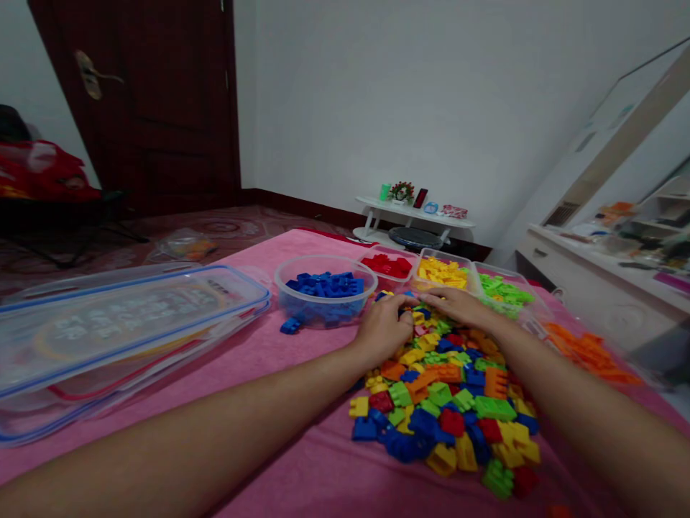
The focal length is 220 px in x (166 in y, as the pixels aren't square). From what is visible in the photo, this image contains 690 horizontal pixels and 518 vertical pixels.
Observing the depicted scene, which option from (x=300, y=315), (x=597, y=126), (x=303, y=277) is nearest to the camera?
(x=300, y=315)

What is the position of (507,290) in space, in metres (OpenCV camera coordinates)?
(0.383, 0.098, 0.465)

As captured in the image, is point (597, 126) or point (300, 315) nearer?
point (300, 315)

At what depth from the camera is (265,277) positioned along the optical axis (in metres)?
0.395

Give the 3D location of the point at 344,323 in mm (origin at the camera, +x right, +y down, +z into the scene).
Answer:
(2, 132, 346)

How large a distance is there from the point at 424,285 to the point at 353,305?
7.42 inches

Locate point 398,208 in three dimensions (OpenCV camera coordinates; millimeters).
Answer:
(463, -578, 1844)

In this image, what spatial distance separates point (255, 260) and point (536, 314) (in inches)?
23.57

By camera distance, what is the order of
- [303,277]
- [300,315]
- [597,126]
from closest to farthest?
[300,315], [303,277], [597,126]

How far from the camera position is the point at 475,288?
436mm

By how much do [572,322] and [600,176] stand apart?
118.7 cm

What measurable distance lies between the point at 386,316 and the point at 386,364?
0.256 feet

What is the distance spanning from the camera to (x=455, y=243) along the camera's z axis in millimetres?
1819

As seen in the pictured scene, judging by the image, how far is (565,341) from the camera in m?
0.297

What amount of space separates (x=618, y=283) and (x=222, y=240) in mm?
2285

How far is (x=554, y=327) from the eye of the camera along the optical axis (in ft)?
1.066

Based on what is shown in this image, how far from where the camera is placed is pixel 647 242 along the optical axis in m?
0.769

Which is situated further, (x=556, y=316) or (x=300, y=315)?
(x=556, y=316)

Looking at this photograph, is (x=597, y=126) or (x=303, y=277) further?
(x=597, y=126)

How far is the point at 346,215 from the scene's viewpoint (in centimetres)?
232.5

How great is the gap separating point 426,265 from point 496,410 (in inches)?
15.95

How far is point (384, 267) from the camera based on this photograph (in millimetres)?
473

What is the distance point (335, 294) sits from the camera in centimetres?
37.6
